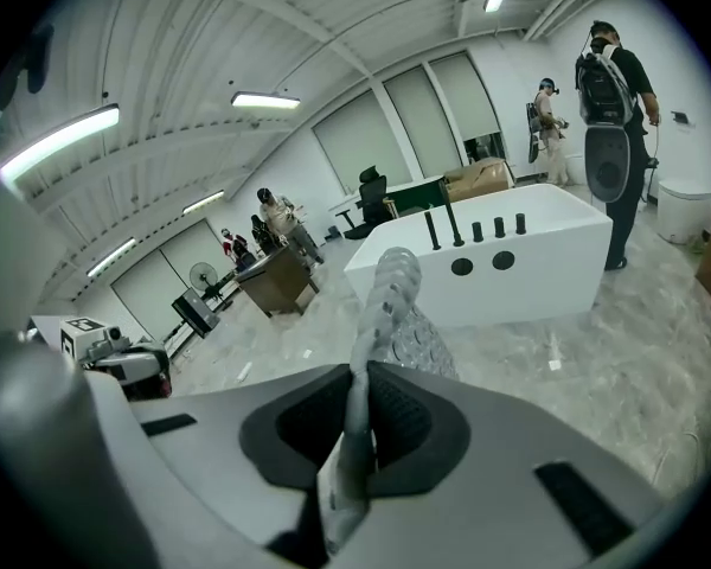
**Question:** Depth estimate for the spot at (261, 172), please. Tell me briefly.
**Answer:** It's roughly 398 cm from the lens.

**Question:** Estimate how far from the lens the tub @ (507, 273) is. Tell me briefly. Answer 'missing' if you can't see it.
**Answer:** Approximately 70 cm.

